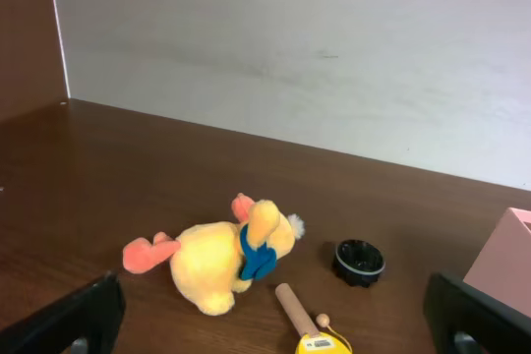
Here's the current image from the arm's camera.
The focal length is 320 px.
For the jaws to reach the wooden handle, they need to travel 2.1 cm to the right, 15.6 cm down and 12.1 cm forward.
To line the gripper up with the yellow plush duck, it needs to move 4.1 cm to the left.
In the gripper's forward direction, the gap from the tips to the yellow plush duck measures 14.0 cm.
